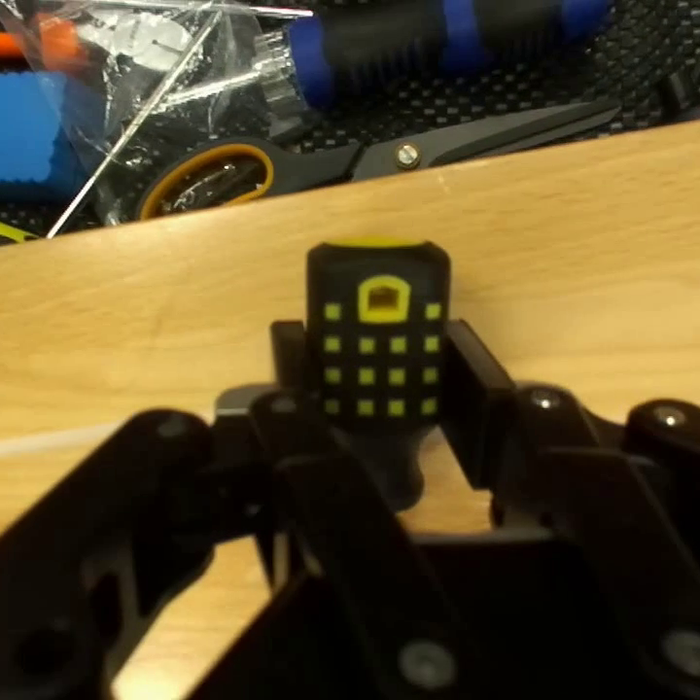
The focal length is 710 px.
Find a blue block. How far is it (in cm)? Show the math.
Location: (11, 161)
Endpoints: (11, 200), (29, 72)
Size in the image = √((29 - 11)² + (200 - 72)²) = 129 px
True size ≈ 5.2 cm
Depth = focal length × true size / size in the image = 710 × 5.2 / 129 = 28.6 cm
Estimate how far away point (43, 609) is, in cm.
8.3
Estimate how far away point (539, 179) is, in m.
0.168
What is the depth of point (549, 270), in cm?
16.8
